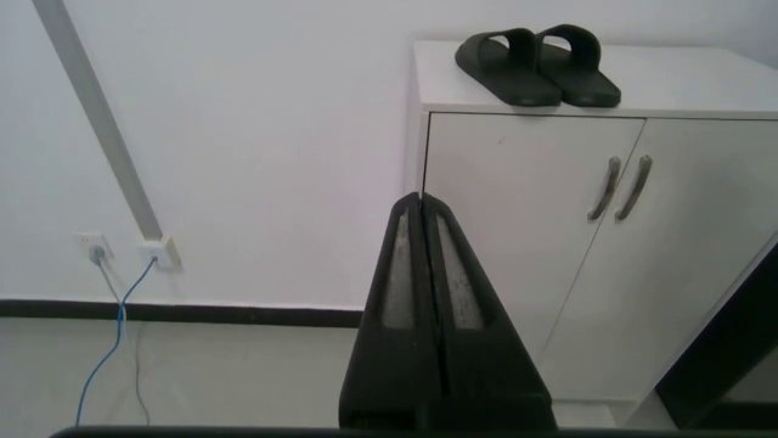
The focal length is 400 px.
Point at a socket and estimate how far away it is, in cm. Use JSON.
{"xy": [154, 248], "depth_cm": 74.9}
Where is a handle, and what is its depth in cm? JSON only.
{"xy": [644, 164], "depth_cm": 39.9}
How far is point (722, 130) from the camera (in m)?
0.390
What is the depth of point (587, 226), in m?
0.456
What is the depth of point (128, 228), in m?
0.743
